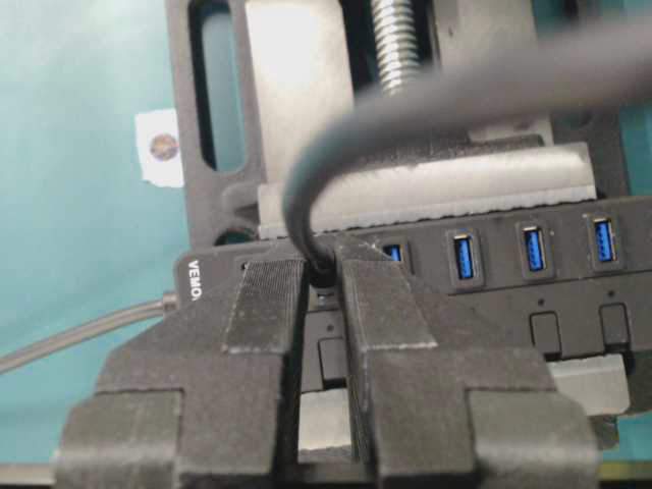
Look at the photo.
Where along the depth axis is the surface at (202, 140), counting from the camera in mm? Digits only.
247
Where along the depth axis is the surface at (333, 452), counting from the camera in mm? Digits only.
195
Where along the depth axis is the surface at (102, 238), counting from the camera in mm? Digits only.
253
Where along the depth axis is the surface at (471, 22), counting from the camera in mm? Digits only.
226
